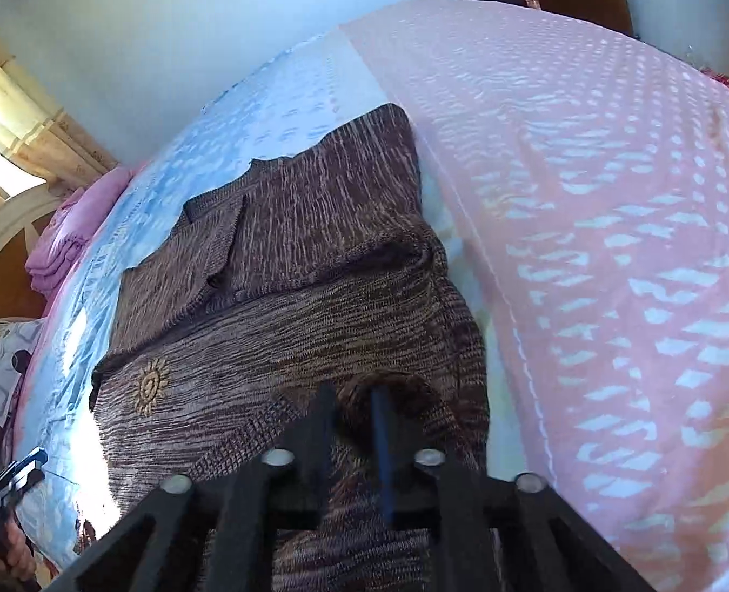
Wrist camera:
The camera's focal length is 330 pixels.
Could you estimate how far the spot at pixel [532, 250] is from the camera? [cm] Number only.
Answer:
15.1
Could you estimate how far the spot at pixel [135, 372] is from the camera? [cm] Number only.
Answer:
25.1
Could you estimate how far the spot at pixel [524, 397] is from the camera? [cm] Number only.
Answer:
11.9
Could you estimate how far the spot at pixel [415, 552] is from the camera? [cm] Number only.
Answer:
9.7
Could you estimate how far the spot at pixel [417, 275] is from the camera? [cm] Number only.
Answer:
16.3
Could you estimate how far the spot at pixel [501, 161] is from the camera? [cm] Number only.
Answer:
19.3
